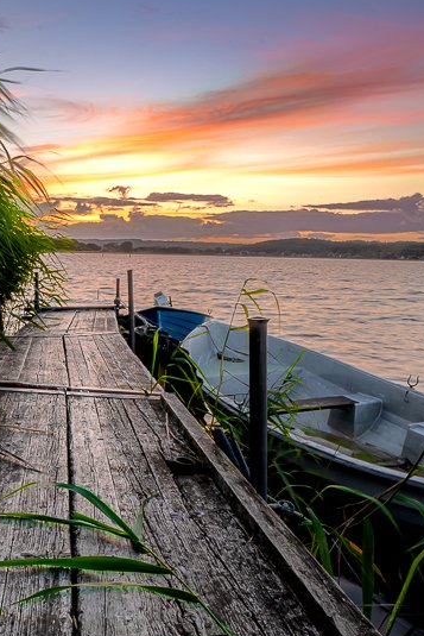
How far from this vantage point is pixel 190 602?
45.0 inches

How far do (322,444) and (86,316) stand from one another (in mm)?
4301

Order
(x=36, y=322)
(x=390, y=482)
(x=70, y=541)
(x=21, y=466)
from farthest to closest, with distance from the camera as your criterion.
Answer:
(x=36, y=322)
(x=390, y=482)
(x=21, y=466)
(x=70, y=541)

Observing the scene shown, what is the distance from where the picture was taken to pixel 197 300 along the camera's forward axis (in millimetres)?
34084

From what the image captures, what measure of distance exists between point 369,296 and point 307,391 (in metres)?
45.0

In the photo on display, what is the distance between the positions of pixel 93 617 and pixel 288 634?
0.42m

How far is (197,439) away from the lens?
2.53 m

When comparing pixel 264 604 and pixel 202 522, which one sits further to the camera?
pixel 202 522

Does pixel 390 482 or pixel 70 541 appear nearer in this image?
pixel 70 541

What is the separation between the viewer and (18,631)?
1091 millimetres

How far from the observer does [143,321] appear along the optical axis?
1142cm

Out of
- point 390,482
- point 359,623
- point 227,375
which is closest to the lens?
point 359,623

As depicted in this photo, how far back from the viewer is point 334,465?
4.91 metres

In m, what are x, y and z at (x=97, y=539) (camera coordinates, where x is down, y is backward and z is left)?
(0.63, -1.55, 0.32)

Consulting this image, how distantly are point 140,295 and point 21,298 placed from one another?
2983 centimetres

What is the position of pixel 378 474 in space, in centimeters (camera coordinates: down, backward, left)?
(125, -459, -131)

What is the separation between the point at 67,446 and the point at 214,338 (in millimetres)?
7609

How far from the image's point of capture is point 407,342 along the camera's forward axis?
2420cm

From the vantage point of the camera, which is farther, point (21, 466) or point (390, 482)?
point (390, 482)

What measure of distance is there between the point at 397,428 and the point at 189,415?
461 cm

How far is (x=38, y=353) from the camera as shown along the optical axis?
496 cm

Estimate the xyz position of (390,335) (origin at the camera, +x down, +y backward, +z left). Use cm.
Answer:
(93, -2606, -760)

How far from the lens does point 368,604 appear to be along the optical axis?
4.69 feet
